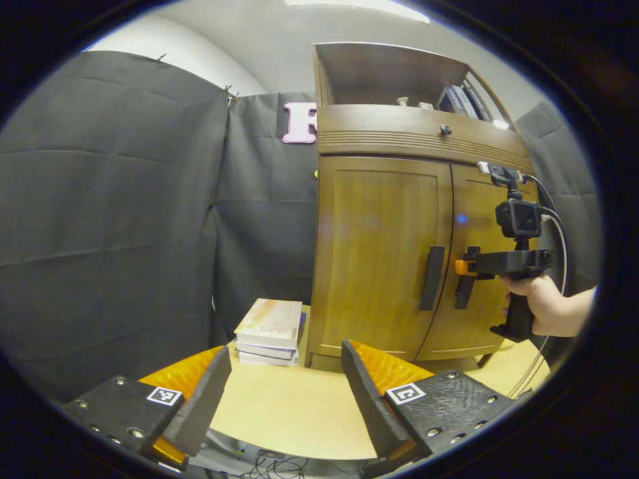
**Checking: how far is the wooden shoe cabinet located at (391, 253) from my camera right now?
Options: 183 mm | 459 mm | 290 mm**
459 mm

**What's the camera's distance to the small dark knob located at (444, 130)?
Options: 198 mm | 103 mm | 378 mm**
378 mm

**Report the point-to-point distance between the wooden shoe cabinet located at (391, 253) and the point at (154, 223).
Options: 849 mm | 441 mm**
849 mm

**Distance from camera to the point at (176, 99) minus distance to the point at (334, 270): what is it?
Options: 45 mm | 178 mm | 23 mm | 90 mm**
178 mm

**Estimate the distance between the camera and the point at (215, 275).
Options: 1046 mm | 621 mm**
1046 mm

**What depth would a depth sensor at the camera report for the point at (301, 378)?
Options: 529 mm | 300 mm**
529 mm

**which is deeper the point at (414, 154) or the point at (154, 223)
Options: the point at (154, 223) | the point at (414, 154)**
the point at (154, 223)

